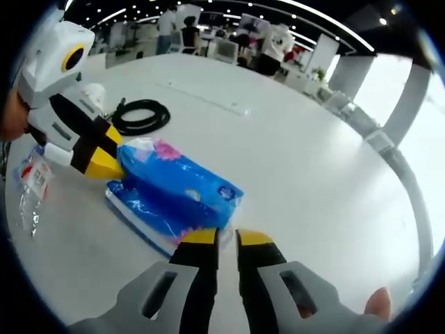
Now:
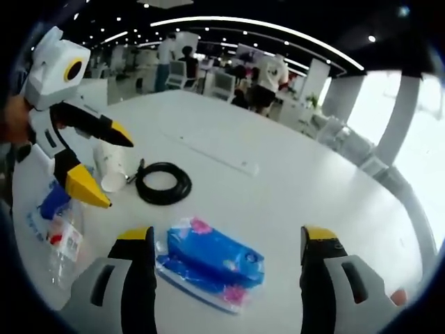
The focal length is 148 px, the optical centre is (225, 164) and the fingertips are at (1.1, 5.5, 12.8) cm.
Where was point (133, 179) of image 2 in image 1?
[111, 116]
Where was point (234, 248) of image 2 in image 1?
[206, 179]
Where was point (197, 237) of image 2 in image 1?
[160, 162]
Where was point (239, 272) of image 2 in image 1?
[205, 204]
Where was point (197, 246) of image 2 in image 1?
[157, 171]
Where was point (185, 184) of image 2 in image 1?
[163, 115]
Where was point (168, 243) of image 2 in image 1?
[122, 165]
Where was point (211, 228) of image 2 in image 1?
[179, 154]
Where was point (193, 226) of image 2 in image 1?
[157, 150]
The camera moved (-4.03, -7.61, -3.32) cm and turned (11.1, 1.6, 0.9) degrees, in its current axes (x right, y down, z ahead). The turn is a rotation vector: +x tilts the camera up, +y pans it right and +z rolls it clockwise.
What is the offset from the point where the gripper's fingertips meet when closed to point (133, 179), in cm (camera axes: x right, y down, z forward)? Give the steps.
In image 1: (111, 116)
Lens distortion: too large to triangulate
Estimated depth ≈ 25.1 cm
Right of the camera ≈ -18.4 cm
Down from the camera ≈ 3.0 cm
Offset = (right, down, depth) - fingertips = (-18.4, 3.0, 25.1) - (1.1, 5.5, 12.8) = (-19.5, -2.5, 12.3) cm
Between the fingers? no
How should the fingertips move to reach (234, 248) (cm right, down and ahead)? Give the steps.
In image 1: (206, 179)
Lens distortion: too large to triangulate
Estimated depth ≈ 19.5 cm
Right of the camera ≈ 1.3 cm
Down from the camera ≈ 12.7 cm
Offset = (right, down, depth) - fingertips = (1.3, 12.7, 19.5) - (1.1, 5.5, 12.8) = (0.2, 7.2, 6.7) cm
Between the fingers? no
